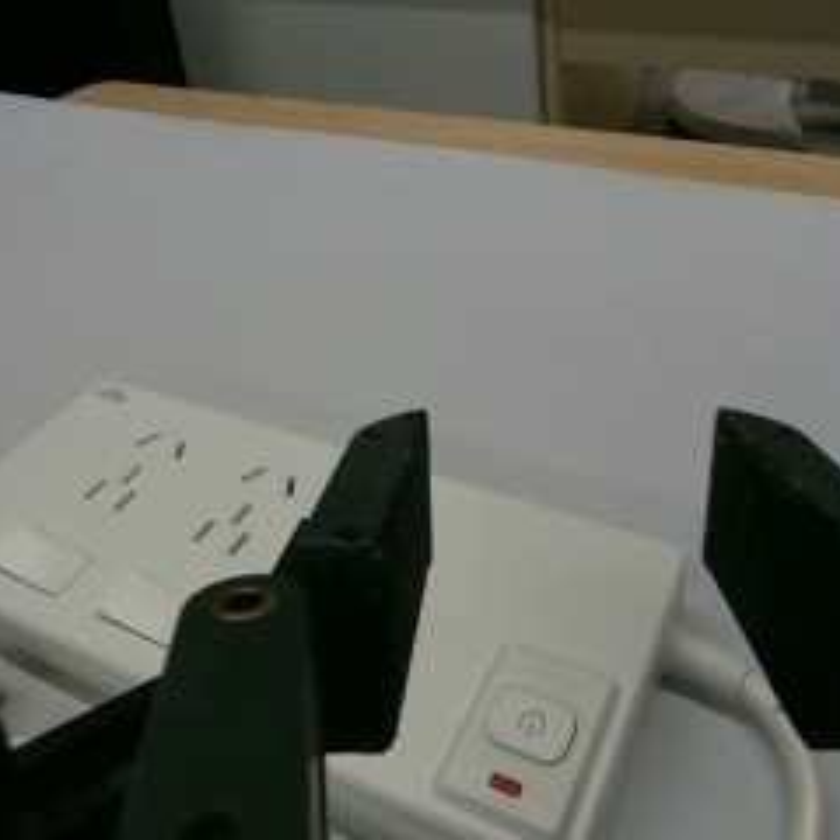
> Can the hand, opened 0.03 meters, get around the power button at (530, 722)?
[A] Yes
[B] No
A
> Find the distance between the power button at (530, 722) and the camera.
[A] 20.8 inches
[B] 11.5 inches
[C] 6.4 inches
C
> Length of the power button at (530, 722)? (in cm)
1.9 centimeters
